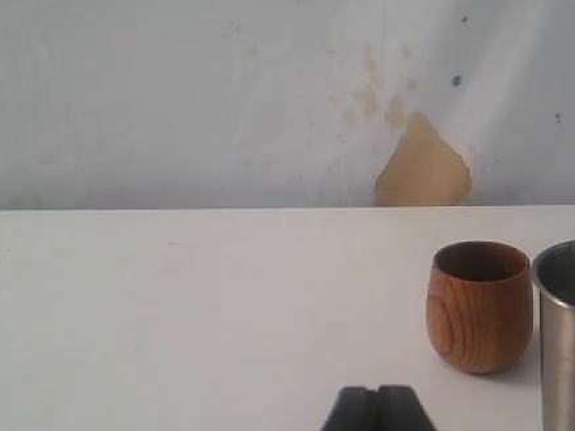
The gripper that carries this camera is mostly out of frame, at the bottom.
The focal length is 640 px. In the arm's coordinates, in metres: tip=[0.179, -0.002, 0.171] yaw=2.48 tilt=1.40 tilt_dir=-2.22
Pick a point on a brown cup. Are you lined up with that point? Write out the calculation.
Brown cup: at (478, 306)
Going straight down, the gripper lands: below the image
Error right in the image ≈ 0.066 m
Error up in the image ≈ 0.247 m
Image right, in the arm's axes = (cos(yaw), sin(yaw)) = (cos(2.48), sin(2.48)) = (-0.789, 0.614)
Image up, in the arm's axes = (-sin(yaw), cos(yaw)) = (-0.614, -0.789)
Move = error right × image right + error up × image up = 0.066 × (-0.789, 0.614) + 0.247 × (-0.614, -0.789) = (-0.204, -0.154) m
New position = tip + move = (0.179, -0.002) + (-0.204, -0.154) = (-0.025, -0.156) m
Length of the move = √((-0.204)² + (-0.154)²) = 0.256 m
Lined up (within 0.02 m)? 0.256 ≥ 0.02, so no
